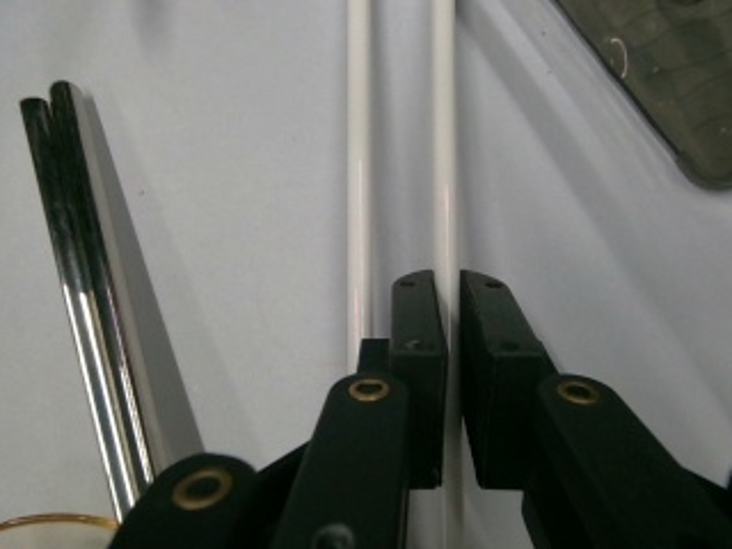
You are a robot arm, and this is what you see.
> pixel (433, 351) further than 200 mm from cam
Nope
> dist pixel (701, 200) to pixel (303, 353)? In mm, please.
The distance is about 107 mm.
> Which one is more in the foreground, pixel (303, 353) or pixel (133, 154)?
Should be pixel (303, 353).
